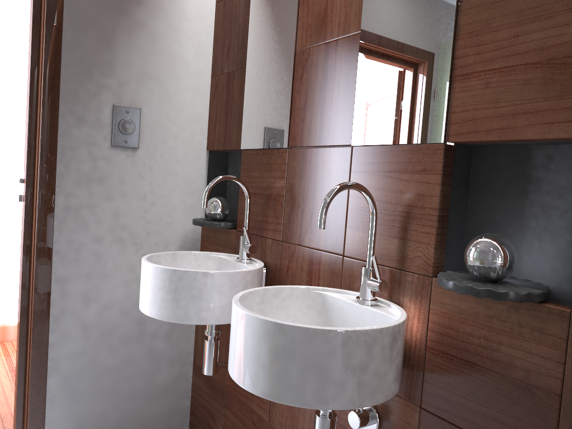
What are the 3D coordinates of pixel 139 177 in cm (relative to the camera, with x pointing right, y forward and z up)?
(-60, 202, 15)

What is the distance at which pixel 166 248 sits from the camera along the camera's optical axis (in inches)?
83.6

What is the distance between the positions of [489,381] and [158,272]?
0.97 metres

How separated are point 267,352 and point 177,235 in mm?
1216

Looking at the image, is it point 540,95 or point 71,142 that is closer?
point 540,95

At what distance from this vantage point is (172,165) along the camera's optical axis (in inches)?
82.7

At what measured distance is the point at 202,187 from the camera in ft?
7.19

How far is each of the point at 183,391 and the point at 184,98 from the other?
51.1 inches

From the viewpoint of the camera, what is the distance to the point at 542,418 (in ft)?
3.14

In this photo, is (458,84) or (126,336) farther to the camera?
(126,336)

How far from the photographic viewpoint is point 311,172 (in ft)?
5.14

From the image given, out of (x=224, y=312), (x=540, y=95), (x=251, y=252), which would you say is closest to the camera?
(x=540, y=95)

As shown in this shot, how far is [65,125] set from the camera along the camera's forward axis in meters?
1.85

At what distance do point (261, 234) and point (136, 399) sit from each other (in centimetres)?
95

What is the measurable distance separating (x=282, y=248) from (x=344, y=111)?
0.52 meters

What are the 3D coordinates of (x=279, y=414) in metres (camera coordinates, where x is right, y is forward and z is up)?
(-0.02, 1.68, -0.68)

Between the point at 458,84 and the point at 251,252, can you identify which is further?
the point at 251,252

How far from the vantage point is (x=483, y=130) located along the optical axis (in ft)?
3.53

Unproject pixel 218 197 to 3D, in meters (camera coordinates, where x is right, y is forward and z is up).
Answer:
(-0.28, 2.04, 0.07)

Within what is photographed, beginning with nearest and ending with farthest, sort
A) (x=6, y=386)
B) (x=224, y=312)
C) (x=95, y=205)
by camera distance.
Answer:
1. (x=224, y=312)
2. (x=95, y=205)
3. (x=6, y=386)

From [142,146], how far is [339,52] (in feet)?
3.12

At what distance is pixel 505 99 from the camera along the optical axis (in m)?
1.04

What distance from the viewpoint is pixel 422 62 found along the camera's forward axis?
1212mm
